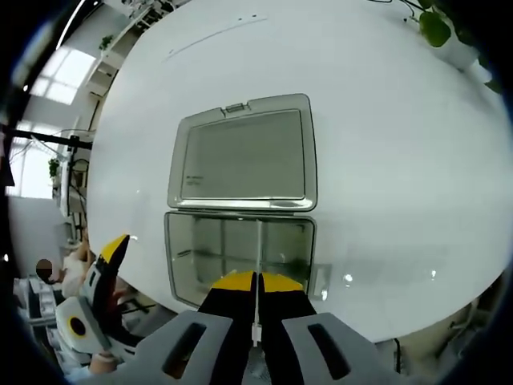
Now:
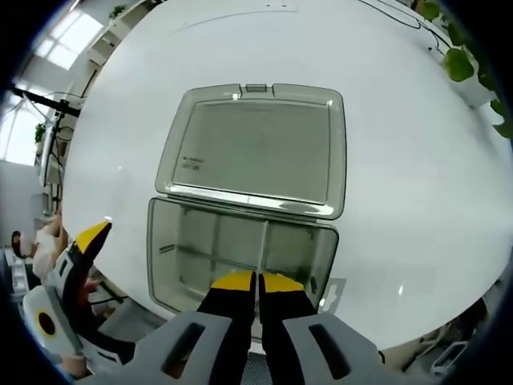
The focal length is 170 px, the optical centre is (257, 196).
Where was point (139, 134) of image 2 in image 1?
[149, 159]
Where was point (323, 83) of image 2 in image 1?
[297, 87]
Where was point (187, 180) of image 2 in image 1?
[192, 195]
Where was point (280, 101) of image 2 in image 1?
[258, 114]
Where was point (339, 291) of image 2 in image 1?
[327, 276]
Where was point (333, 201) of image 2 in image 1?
[310, 194]
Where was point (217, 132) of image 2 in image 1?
[210, 151]
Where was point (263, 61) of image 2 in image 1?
[242, 77]
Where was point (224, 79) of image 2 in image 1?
[212, 101]
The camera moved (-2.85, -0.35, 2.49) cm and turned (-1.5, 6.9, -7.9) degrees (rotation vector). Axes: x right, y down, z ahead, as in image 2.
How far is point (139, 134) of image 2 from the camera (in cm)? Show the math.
Match in image 1: (149, 159)
Lens distortion: too large to triangulate
Estimated depth ≈ 20.1 cm
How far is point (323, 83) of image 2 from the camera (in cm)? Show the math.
Match in image 1: (297, 87)
Lens distortion: too large to triangulate
Estimated depth ≈ 15.4 cm
